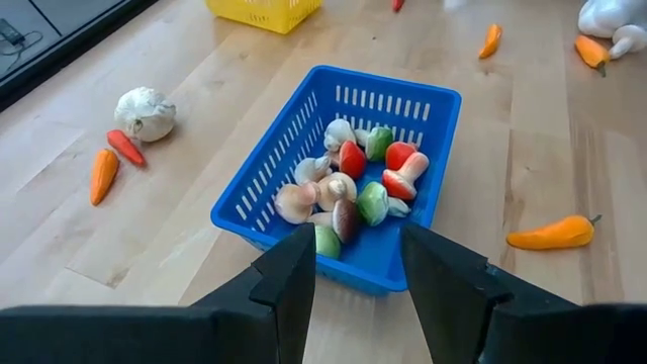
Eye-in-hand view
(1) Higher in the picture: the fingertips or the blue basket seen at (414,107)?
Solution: the blue basket seen at (414,107)
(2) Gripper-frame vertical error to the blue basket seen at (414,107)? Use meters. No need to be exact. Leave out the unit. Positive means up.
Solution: 0.03
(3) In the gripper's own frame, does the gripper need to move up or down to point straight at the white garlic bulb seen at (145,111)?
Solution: up
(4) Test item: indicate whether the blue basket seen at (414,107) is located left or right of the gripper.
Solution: right
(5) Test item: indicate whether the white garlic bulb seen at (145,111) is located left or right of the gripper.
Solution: left
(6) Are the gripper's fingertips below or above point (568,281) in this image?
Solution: above
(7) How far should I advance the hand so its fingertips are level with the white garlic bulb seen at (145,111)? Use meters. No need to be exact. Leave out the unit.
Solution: 0.18
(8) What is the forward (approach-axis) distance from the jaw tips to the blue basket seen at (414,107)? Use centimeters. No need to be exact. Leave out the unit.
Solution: 15
